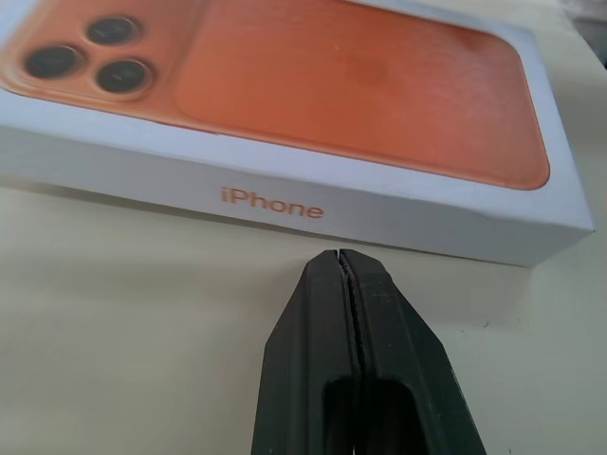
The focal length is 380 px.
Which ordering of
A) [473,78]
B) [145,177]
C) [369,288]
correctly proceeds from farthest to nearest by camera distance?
[473,78] > [145,177] > [369,288]

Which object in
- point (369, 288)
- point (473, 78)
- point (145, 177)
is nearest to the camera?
point (369, 288)

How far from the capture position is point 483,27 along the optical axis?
5.50 inches

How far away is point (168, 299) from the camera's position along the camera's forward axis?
95 millimetres

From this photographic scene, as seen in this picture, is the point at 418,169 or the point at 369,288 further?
the point at 418,169

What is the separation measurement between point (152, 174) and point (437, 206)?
0.230 feet

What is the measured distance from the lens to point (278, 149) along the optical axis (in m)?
0.091

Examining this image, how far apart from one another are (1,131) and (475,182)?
115 mm

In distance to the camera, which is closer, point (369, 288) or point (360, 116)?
point (369, 288)

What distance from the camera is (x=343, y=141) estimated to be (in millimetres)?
95

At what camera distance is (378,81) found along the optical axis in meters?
0.111

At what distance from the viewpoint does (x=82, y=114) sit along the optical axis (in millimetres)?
88

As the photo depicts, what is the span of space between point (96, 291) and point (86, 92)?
0.164 ft

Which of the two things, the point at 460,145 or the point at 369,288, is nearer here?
the point at 369,288

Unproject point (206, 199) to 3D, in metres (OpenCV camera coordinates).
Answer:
(-0.025, -0.008, 0.096)

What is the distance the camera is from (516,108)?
0.383 ft

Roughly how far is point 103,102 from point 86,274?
44mm

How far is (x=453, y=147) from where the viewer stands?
0.101 m

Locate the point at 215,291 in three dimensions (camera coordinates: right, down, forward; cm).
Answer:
(-2.3, 1.6, 9.8)

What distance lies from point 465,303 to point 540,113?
67 millimetres

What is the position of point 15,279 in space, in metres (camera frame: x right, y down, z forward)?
(-0.073, 0.013, 0.093)

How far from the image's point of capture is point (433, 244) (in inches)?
4.15

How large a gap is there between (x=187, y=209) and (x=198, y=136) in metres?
0.021
